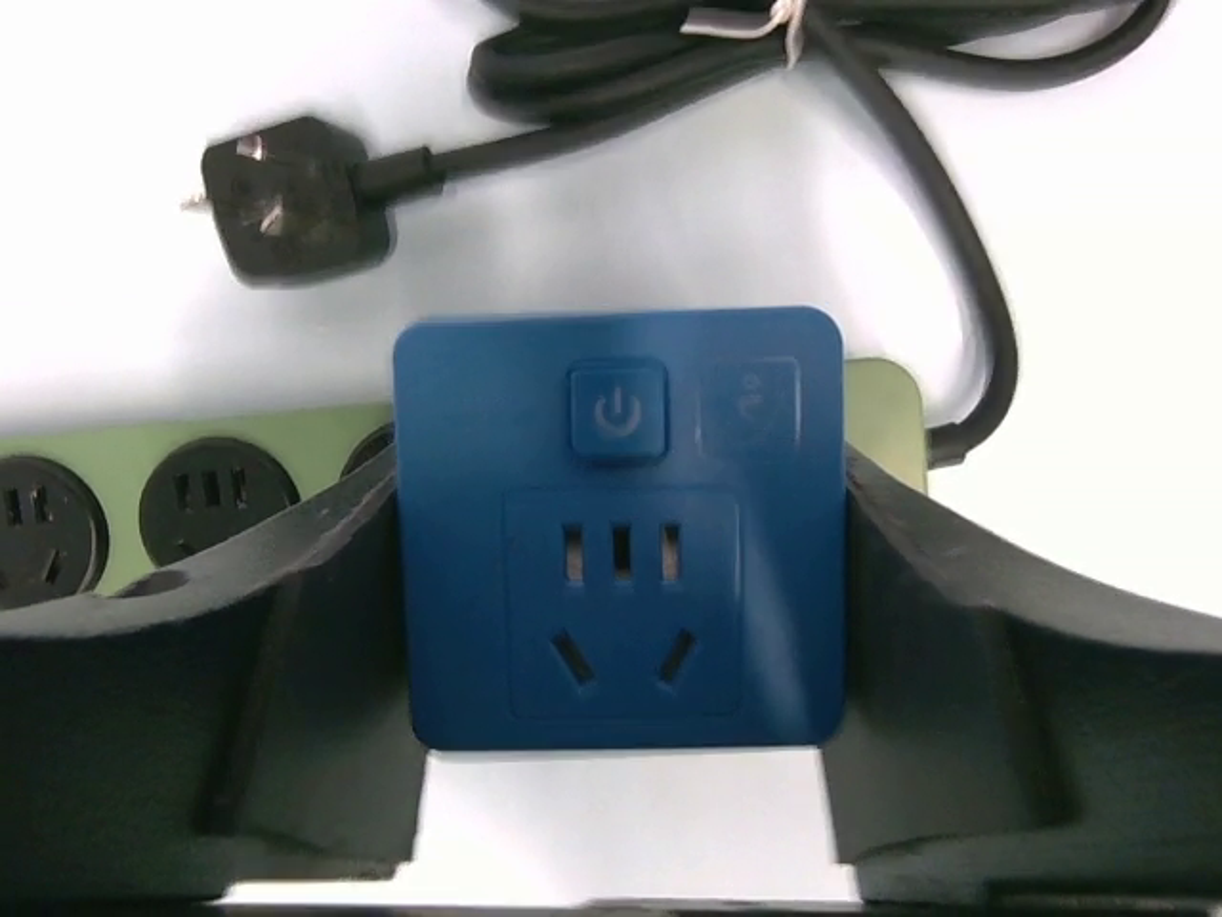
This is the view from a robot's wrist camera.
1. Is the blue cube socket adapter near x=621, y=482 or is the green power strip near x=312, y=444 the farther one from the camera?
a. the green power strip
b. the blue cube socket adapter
a
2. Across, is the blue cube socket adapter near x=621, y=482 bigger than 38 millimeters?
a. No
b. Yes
b
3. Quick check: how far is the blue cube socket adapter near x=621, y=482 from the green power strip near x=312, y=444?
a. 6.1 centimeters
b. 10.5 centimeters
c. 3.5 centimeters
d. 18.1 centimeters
b
